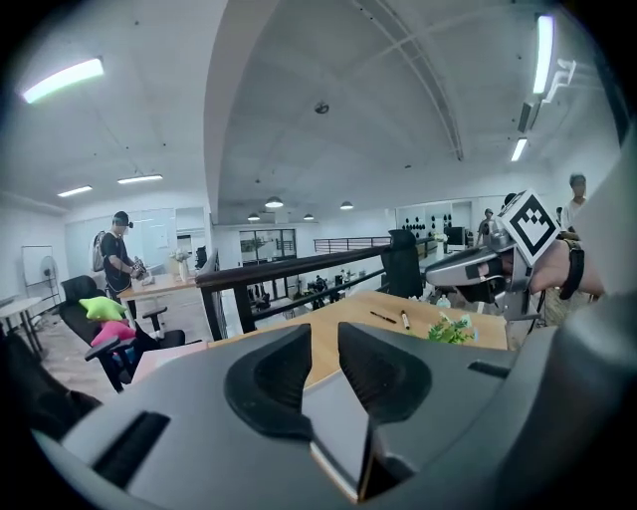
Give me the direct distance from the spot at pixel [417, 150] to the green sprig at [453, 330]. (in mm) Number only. 5168
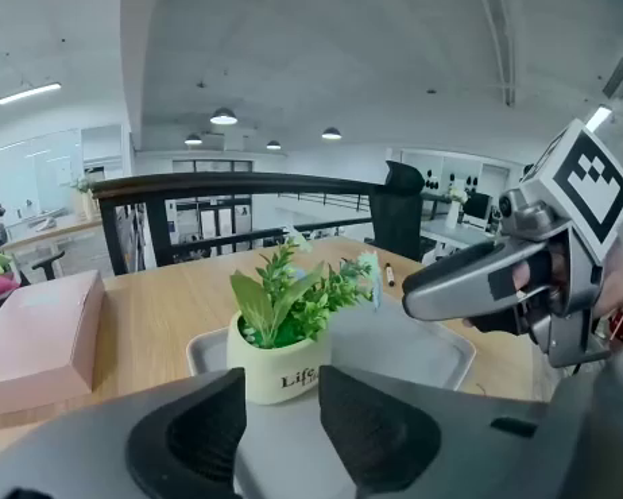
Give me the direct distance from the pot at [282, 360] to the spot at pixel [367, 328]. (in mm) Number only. 217
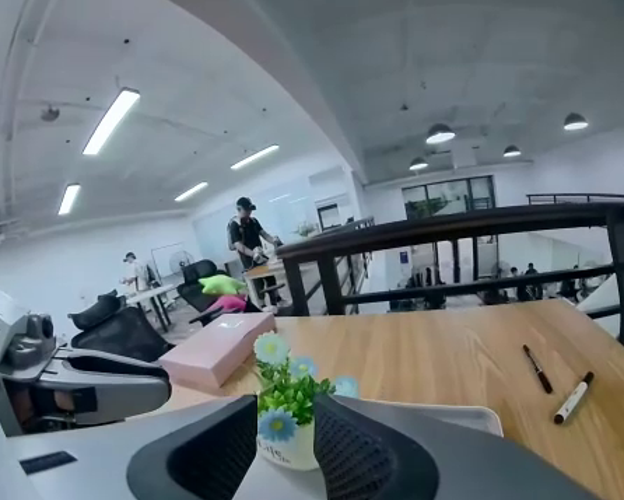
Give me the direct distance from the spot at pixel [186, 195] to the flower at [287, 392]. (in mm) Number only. 6123
